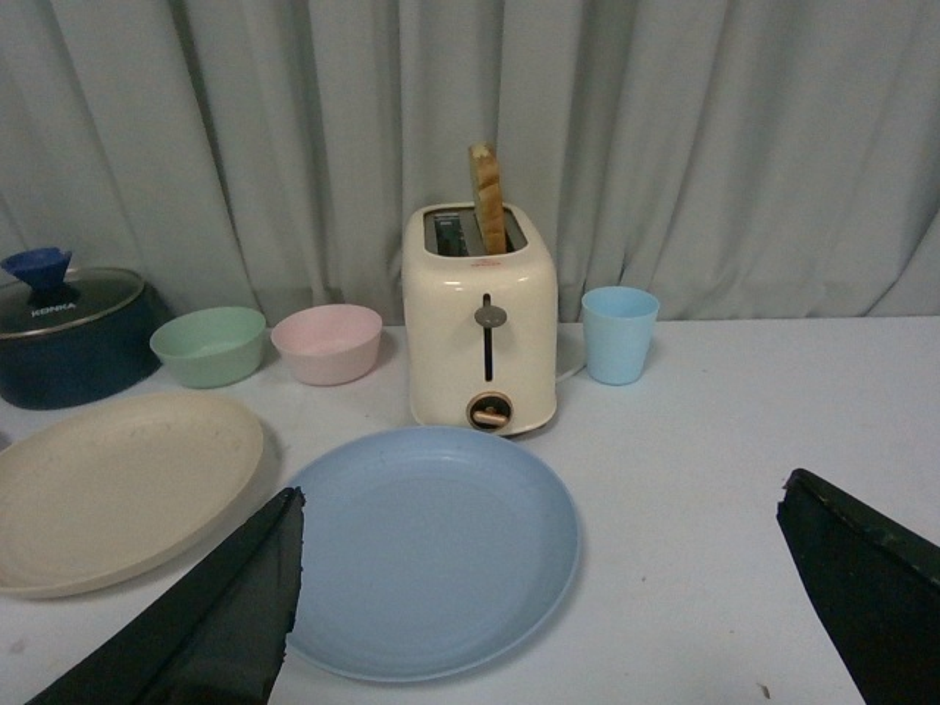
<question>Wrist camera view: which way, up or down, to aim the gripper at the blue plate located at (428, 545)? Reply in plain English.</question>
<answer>In this camera frame, the fingers aim at the blue plate located at (428, 545) once they move down.</answer>
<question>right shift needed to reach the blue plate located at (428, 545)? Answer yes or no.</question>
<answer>No</answer>
